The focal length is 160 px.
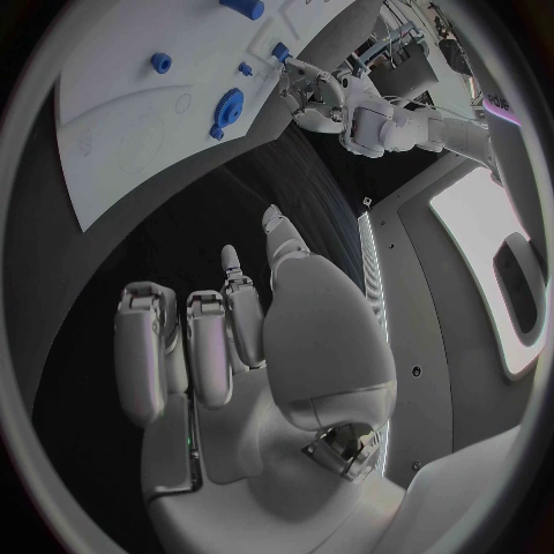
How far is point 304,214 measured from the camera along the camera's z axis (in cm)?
126.4

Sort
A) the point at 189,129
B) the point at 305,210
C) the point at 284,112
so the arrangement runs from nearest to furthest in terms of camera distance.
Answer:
the point at 189,129
the point at 284,112
the point at 305,210

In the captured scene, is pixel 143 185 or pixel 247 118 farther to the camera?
pixel 247 118

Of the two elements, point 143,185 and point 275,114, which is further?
point 275,114

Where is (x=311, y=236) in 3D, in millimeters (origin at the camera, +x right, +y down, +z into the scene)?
(313, -267, 1235)

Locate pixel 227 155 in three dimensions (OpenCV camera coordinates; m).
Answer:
(-0.124, -0.269, 0.370)

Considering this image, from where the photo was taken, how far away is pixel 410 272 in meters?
1.410

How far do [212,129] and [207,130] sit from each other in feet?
0.033

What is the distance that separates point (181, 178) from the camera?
9.93 inches

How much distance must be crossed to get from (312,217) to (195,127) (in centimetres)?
129.7

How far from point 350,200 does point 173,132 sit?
10.248 feet

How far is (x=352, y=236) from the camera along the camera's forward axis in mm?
2188

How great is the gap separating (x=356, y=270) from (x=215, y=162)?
6.351ft

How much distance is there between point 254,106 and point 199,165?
162 mm

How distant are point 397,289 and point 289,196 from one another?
1510 millimetres

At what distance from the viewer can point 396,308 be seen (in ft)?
4.551

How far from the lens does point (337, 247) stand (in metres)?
1.579

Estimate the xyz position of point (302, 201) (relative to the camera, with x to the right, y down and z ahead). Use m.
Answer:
(0.271, -0.543, 1.323)

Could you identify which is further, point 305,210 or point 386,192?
point 386,192

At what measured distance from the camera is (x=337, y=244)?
5.258 ft

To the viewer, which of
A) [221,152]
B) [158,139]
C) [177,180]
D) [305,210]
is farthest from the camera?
[305,210]

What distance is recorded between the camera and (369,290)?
5.967 feet

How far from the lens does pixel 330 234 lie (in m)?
1.544
